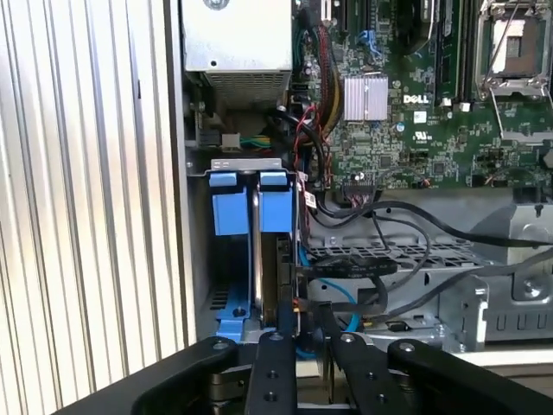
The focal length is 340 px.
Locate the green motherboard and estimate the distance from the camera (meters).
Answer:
(415,113), 0.352 meters

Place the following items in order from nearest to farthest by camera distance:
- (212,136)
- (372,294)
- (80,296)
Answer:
(212,136), (372,294), (80,296)

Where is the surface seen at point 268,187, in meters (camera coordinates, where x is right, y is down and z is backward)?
(-0.005, -0.016, -0.218)

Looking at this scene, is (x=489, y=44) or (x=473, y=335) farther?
(x=489, y=44)

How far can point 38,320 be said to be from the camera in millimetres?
372

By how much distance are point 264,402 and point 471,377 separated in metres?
0.048

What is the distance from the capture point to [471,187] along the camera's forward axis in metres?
0.369

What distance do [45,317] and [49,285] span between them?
0.037 metres

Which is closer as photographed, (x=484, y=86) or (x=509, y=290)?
(x=509, y=290)

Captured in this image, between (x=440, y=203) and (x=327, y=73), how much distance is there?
20.6 centimetres

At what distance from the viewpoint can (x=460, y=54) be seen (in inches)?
12.77

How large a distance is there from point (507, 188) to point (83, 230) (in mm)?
468

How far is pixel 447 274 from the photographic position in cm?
29.2

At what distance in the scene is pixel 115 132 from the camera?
35.6 cm

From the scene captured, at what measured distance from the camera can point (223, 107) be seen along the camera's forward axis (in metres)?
0.282

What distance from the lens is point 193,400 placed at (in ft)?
0.291

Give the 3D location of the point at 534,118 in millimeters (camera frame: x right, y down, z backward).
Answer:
(275, -99, -360)

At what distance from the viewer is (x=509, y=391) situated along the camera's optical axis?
74 mm
